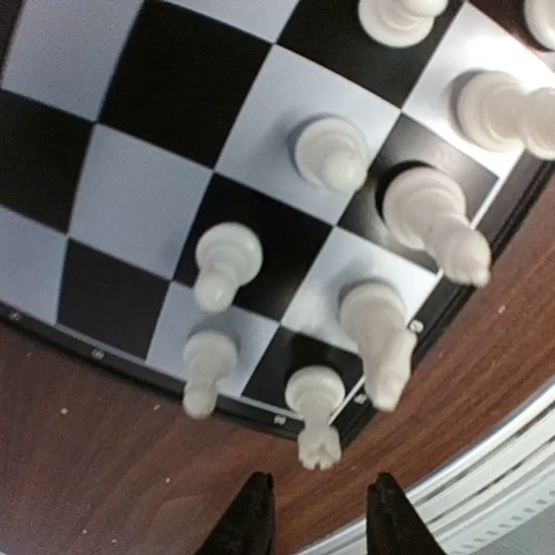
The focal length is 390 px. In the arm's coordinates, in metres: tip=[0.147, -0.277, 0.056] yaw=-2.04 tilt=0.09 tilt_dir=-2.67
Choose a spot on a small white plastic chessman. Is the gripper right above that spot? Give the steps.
Small white plastic chessman: pixel (315, 390)
Spot straight below the gripper: (319, 474)
Gap right in the image ≈ 0.000 m
Gap up in the image ≈ 0.013 m
Image right, in the arm's axes = (cos(yaw), sin(yaw)) = (cos(-2.04), sin(-2.04)) = (-0.452, -0.892)
Image up, in the arm's axes = (-sin(yaw), cos(yaw)) = (0.892, -0.452)
Move = gap right × image right + gap up × image up = 0.000 × (-0.452, -0.892) + 0.013 × (0.892, -0.452) = (0.012, -0.006) m
New position = tip + move = (0.147, -0.277) + (0.012, -0.006) = (0.159, -0.283) m
Distance to move = √(0.012² + (-0.006)²) = 0.013 m
Lined up (within 0.02 m)? 0.013 < 0.02, so yes
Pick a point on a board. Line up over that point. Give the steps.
Board: pixel (112, 127)
Spot straight below the gripper: (319, 474)
Gap right in the image ≈ -0.046 m
Gap up in the image ≈ 0.088 m
Image right, in the arm's axes = (cos(yaw), sin(yaw)) = (cos(-2.04), sin(-2.04)) = (-0.452, -0.892)
Image up, in the arm's axes = (-sin(yaw), cos(yaw)) = (0.892, -0.452)
Move = gap right × image right + gap up × image up = -0.046 × (-0.452, -0.892) + 0.088 × (0.892, -0.452) = (0.099, 0.001) m
New position = tip + move = (0.147, -0.277) + (0.099, 0.001) = (0.246, -0.276) m
Distance to move = √(0.099² + 0.001²) = 0.099 m
Lined up to begin with (within 0.02 m)? 0.099 ≥ 0.02, so no
